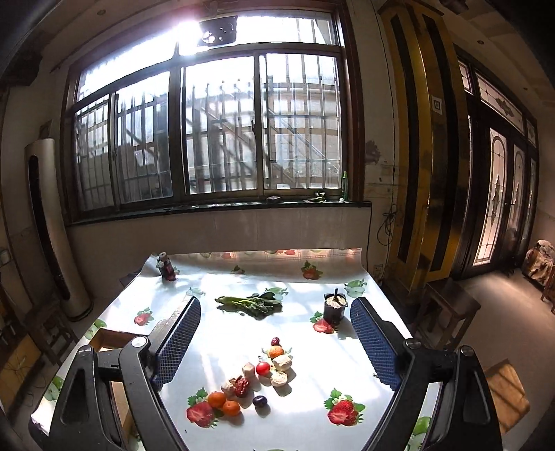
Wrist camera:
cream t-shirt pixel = Not in frame.
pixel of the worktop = (242, 332)
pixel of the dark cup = (334, 307)
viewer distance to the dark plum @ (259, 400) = 12.4 inches.
